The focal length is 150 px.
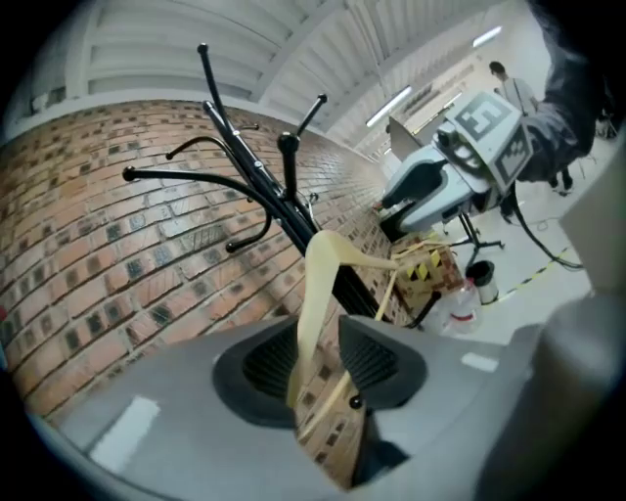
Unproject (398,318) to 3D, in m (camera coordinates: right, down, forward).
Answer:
(0.533, 0.463, 0.828)

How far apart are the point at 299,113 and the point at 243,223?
218.5 cm

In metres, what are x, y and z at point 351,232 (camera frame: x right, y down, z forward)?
(0.225, -0.093, 0.917)

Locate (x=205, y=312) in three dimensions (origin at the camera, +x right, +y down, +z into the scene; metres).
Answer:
(-0.253, 0.151, 0.276)

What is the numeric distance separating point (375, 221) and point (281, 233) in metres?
1.108

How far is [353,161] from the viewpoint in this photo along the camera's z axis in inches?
88.18

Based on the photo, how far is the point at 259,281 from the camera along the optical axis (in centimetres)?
40.3

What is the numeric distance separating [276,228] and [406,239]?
3.822ft

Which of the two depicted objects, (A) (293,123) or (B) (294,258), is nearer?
(B) (294,258)

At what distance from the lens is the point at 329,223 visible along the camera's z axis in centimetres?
78.7

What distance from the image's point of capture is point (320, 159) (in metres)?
1.225

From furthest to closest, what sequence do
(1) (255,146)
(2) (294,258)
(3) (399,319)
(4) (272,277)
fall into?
1. (3) (399,319)
2. (1) (255,146)
3. (2) (294,258)
4. (4) (272,277)

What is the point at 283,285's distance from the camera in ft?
1.467

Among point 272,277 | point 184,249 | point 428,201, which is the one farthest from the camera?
point 272,277

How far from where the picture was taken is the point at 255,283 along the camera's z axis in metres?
0.393

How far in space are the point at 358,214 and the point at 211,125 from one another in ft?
3.719

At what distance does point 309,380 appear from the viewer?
34.3 cm

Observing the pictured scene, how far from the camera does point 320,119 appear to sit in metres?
2.009

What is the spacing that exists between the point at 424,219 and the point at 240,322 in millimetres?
418

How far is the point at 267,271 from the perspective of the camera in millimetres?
433

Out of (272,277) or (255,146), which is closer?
(272,277)

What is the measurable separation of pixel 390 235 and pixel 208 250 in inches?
57.24
